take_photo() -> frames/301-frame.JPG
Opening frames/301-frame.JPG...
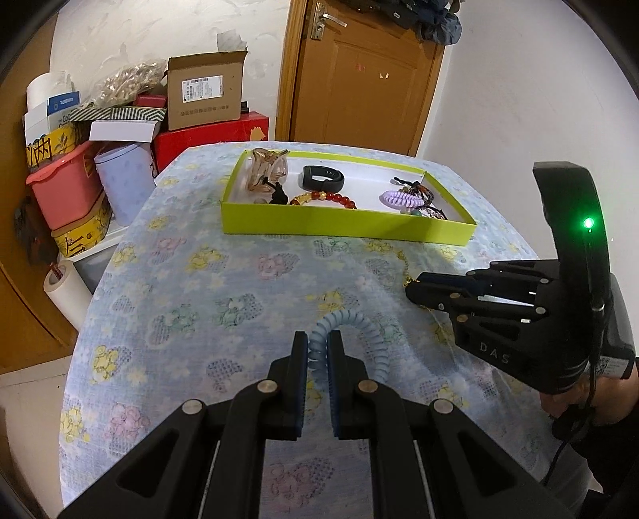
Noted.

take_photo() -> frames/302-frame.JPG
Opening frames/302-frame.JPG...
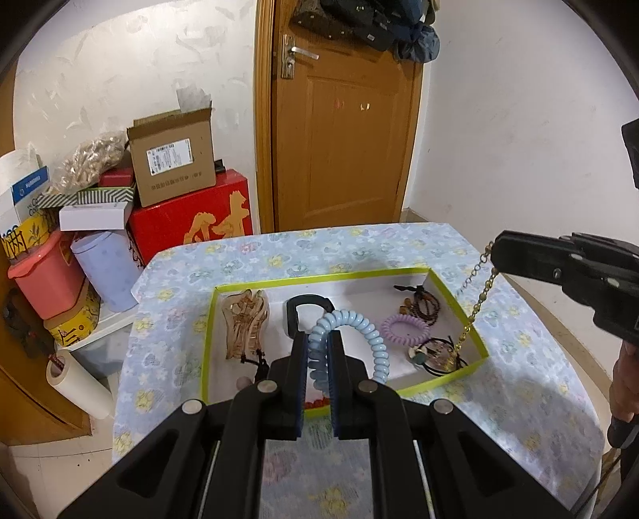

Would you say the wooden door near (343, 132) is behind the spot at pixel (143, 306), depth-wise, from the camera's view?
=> yes
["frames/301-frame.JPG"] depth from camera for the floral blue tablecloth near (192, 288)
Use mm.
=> 169 millimeters
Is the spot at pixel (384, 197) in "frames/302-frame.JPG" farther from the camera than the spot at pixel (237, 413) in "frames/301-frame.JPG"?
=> yes
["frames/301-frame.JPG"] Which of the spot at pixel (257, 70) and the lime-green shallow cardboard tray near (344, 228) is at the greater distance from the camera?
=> the spot at pixel (257, 70)
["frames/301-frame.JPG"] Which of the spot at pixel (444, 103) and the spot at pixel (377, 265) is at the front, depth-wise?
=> the spot at pixel (377, 265)
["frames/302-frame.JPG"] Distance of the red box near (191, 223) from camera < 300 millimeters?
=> no
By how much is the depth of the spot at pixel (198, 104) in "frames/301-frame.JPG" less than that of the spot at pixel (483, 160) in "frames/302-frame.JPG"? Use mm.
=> 367 millimeters
